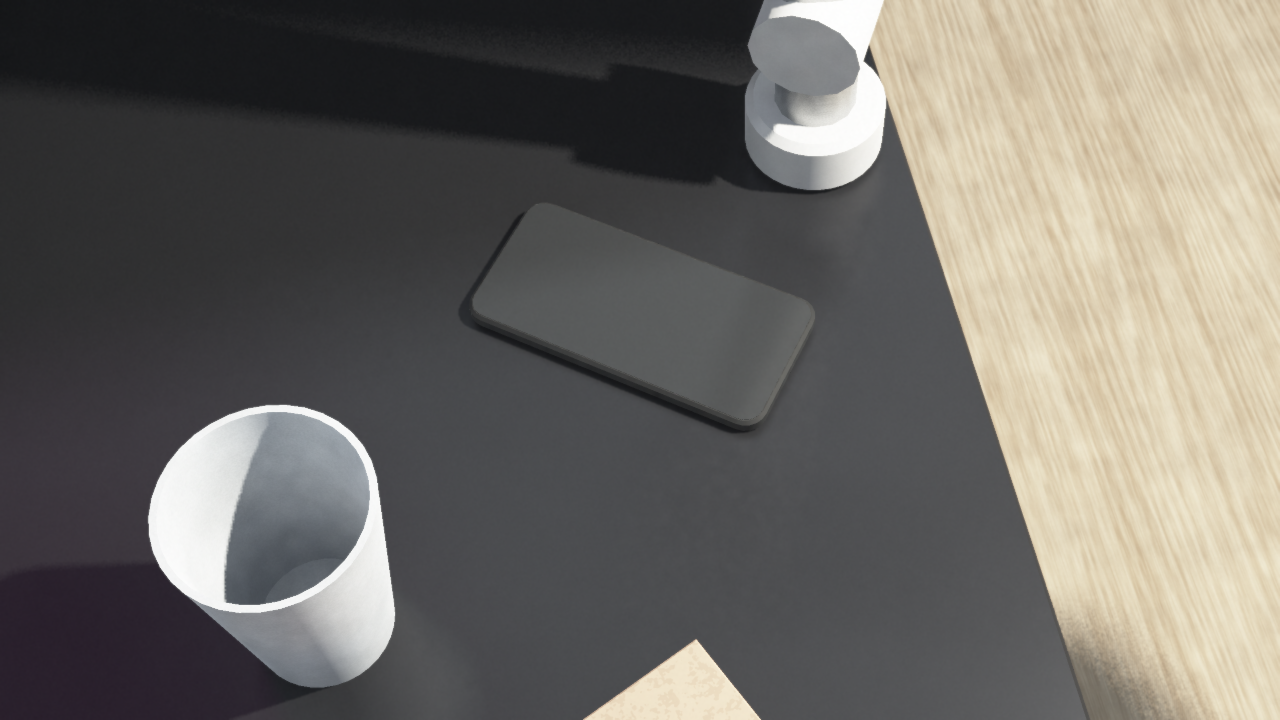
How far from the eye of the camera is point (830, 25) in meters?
0.756

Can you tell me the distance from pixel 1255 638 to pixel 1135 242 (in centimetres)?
41.4

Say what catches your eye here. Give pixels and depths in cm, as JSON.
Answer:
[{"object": "cup", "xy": [279, 539], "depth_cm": 74.0}]

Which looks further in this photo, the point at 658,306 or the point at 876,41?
the point at 876,41

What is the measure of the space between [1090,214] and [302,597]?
1245mm

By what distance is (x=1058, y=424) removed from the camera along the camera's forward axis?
5.250ft

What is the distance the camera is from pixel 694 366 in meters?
0.797

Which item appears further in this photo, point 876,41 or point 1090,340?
point 876,41

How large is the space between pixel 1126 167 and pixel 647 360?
108.0 centimetres

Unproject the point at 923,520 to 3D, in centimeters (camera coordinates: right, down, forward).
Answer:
(12.4, 7.0, 76.1)

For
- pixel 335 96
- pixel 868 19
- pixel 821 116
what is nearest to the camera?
pixel 868 19

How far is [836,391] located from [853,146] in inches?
4.77

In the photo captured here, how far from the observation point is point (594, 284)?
82.3cm

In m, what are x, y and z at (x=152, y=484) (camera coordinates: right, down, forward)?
(-0.221, 0.056, 0.789)

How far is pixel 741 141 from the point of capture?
0.873 m

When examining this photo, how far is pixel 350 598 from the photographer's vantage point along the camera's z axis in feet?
2.175

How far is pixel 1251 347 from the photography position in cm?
163.2

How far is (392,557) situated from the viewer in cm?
76.4
